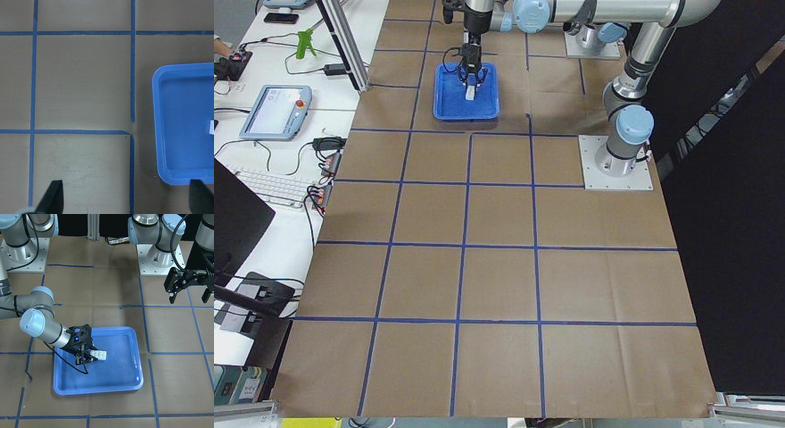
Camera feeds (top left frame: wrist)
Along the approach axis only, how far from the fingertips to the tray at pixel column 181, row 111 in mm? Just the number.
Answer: 331
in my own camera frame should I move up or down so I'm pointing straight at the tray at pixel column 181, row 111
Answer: up
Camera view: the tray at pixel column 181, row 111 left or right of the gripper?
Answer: right
